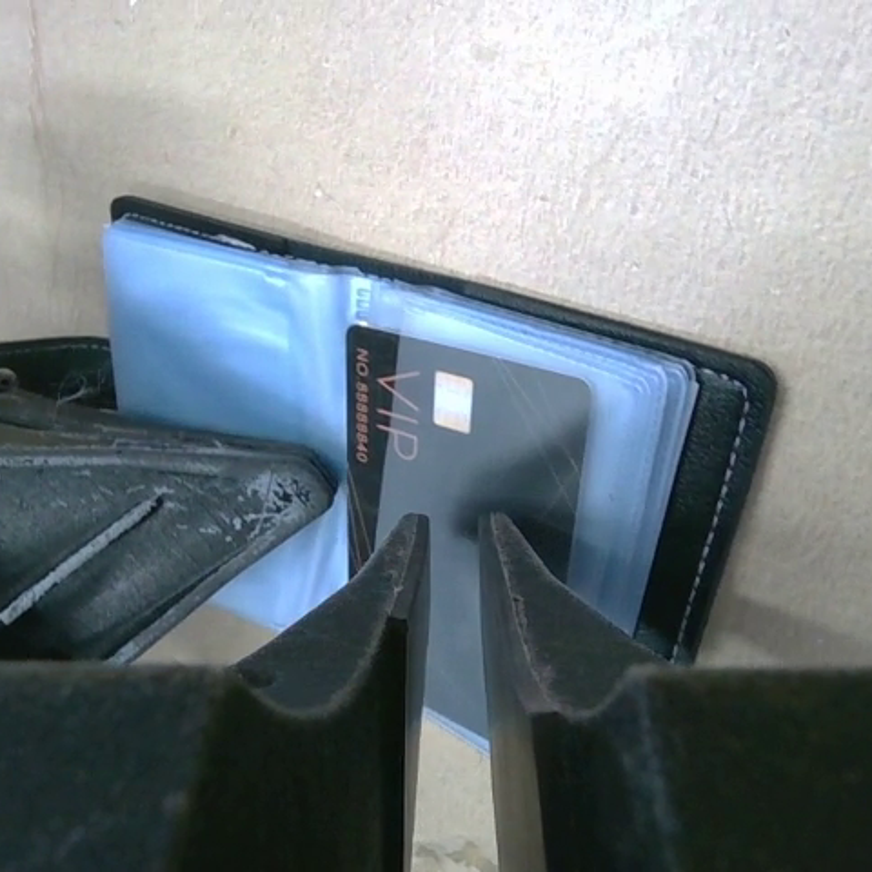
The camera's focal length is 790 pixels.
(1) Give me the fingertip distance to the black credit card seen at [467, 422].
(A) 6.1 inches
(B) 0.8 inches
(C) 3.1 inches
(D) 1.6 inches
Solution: (B) 0.8 inches
